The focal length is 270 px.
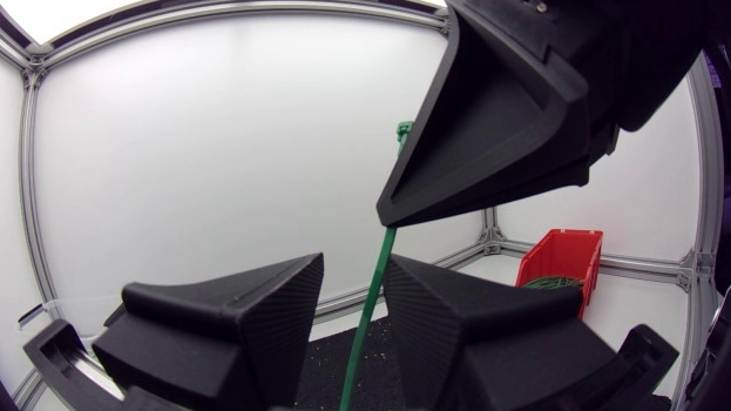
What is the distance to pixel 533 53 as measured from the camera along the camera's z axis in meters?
0.038

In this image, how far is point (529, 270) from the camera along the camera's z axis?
0.436m

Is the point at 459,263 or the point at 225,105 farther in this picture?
the point at 459,263

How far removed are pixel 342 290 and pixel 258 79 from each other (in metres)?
0.544

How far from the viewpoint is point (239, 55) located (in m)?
0.493

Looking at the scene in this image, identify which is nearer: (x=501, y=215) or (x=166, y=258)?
(x=166, y=258)

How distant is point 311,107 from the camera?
580 mm

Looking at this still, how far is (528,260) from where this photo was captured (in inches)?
16.92

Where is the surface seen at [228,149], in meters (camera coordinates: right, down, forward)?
(-0.293, -0.117, 0.507)

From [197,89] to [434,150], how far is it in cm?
59.1

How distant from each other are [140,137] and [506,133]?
645mm

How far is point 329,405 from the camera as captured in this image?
0.297 meters

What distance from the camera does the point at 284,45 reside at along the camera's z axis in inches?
21.08

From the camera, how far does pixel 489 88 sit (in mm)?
66

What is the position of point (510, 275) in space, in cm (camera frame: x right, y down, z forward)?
(38.9, 19.1, 61.9)

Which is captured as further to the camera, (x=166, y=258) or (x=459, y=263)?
(x=459, y=263)

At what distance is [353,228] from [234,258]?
29.1cm
